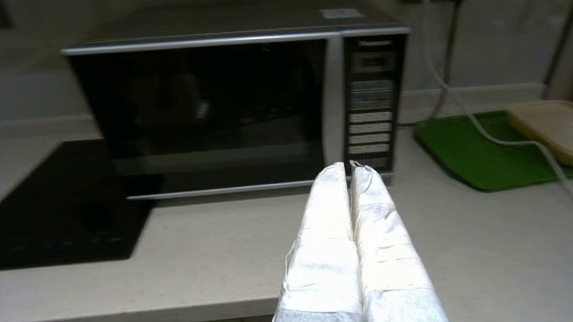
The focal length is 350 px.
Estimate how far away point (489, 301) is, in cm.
46.2
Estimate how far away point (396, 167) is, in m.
0.73
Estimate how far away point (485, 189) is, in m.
0.65
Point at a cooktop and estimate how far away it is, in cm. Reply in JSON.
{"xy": [65, 220], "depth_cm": 61.0}
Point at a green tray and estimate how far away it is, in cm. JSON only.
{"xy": [495, 167], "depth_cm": 70.8}
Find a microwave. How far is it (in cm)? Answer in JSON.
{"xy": [241, 92], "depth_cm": 52.6}
